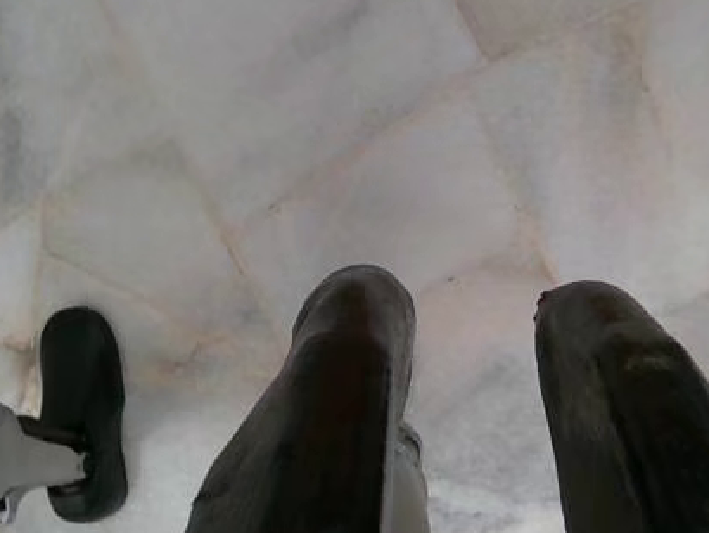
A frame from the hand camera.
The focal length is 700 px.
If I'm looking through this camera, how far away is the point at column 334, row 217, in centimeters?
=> about 64.6 centimeters
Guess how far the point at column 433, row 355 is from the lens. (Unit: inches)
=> about 24.9 inches
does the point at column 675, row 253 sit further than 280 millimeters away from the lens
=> yes
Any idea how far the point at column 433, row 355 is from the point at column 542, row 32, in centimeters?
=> about 31.4 centimeters
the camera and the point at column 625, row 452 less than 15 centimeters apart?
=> yes
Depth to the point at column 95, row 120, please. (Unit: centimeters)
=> about 66.9 centimeters
